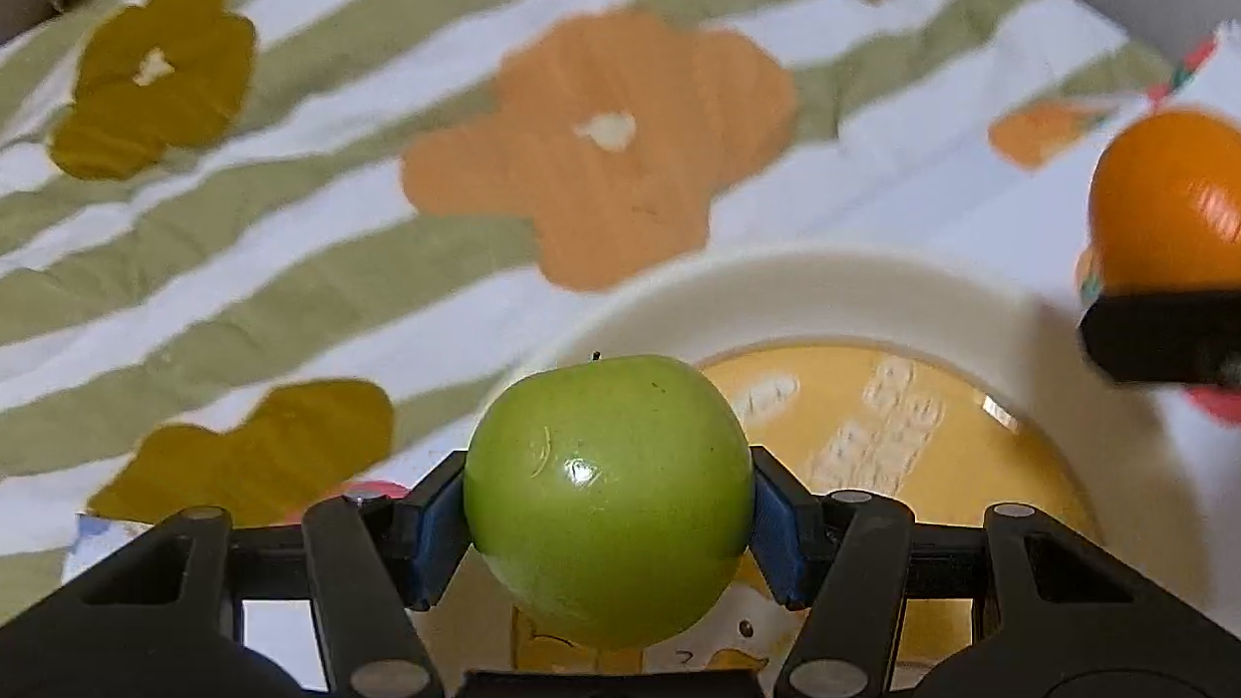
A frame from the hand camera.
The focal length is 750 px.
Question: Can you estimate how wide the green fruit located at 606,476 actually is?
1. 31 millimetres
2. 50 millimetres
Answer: 2

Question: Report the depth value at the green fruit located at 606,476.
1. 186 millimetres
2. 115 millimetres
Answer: 2

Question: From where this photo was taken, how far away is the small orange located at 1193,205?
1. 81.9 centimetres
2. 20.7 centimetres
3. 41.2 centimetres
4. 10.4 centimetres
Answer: 4

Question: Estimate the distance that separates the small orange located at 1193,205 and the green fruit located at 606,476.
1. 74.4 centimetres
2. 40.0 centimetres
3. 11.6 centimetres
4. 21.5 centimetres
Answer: 3

